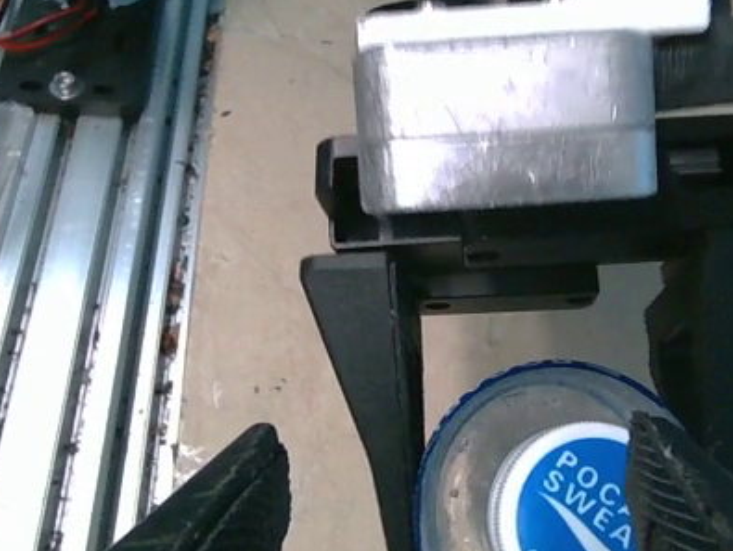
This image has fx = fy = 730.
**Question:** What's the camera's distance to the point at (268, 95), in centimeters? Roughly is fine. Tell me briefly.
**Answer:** The range from the camera to the point at (268, 95) is 40 centimeters.

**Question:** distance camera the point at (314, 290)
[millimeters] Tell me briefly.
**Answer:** The depth of the point at (314, 290) is 157 millimeters.

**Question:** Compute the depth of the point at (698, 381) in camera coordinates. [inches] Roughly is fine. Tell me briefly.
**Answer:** Looking through the camera, the point at (698, 381) is about 6 inches away.

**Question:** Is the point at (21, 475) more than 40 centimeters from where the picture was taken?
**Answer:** No.

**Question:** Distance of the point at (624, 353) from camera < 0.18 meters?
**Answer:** No.

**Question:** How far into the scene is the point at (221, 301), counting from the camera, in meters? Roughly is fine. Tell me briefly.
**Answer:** In this image, the depth of the point at (221, 301) is roughly 0.34 meters.

